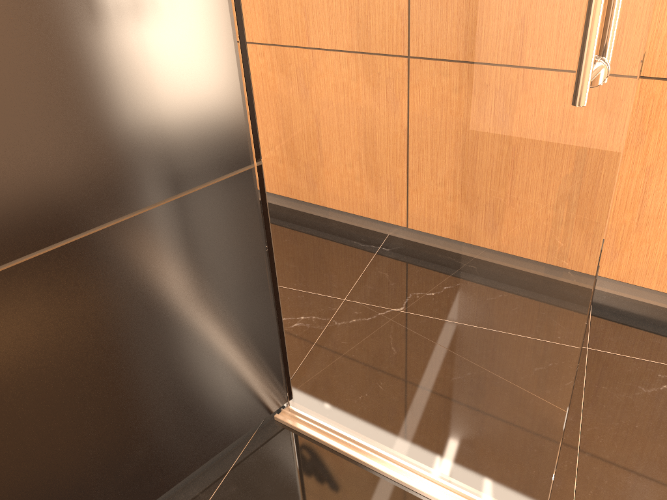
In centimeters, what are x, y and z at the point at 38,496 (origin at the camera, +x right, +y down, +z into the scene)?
(-71, 60, 139)

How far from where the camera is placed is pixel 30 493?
1.38 meters

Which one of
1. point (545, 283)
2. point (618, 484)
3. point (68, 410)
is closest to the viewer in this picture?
point (545, 283)

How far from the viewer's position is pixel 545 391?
1.33 m

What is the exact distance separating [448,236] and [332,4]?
546 mm

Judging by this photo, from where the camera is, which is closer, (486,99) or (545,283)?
(486,99)

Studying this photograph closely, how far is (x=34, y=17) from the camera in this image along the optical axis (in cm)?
105

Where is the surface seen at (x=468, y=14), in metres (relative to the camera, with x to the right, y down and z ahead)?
(0.24, -0.42, 1.03)

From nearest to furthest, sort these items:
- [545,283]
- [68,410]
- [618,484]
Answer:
1. [545,283]
2. [68,410]
3. [618,484]

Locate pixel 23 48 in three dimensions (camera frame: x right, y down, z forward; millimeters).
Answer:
(-565, -368, 1055)

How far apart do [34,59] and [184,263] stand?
59 cm

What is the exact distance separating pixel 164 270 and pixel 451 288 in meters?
0.70

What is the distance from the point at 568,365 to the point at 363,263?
0.53 m

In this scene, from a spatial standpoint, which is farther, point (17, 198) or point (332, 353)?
point (332, 353)

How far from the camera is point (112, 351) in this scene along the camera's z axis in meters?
1.41

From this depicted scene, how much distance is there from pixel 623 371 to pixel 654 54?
3.64 feet

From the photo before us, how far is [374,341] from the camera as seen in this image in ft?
5.18

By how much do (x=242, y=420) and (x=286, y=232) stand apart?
2.20 ft

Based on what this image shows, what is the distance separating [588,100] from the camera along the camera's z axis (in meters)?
0.98

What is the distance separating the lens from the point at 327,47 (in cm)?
123

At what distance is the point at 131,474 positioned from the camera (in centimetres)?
159

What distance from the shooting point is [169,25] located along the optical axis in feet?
4.06

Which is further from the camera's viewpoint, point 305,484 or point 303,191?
point 305,484
